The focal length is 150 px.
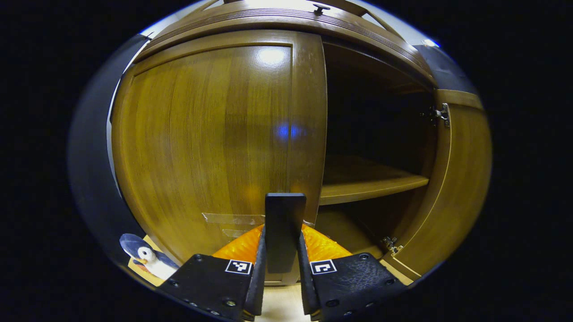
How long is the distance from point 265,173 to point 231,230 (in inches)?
3.51

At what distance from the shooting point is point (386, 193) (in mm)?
158

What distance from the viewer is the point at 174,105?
0.093m

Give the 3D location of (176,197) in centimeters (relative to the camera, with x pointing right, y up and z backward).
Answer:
(-11.7, -4.2, -11.8)

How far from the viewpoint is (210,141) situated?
11.1cm

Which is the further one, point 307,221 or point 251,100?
point 307,221

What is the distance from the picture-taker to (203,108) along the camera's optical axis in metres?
0.101

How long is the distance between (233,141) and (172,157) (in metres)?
0.068

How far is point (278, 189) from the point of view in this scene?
0.131 metres

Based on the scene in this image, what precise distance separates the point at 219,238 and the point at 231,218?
4.6cm

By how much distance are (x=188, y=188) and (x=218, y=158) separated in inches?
1.96

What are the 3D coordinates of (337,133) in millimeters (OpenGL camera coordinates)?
(166, 106, -424)

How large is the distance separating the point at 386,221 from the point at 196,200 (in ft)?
1.445

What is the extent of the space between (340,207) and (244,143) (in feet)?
1.817

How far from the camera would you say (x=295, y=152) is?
12.3 centimetres

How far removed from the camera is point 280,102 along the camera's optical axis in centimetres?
11.1

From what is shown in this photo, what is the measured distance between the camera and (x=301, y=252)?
3.27 inches

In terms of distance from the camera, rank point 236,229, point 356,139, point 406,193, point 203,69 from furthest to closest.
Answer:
1. point 356,139
2. point 406,193
3. point 236,229
4. point 203,69

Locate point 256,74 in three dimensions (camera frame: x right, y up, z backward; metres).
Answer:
(-0.025, 0.087, -0.100)

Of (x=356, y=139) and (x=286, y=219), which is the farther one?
(x=356, y=139)

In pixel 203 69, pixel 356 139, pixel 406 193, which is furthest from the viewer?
pixel 356 139

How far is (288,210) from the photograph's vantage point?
105 millimetres

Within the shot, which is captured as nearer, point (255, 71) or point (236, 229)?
point (255, 71)
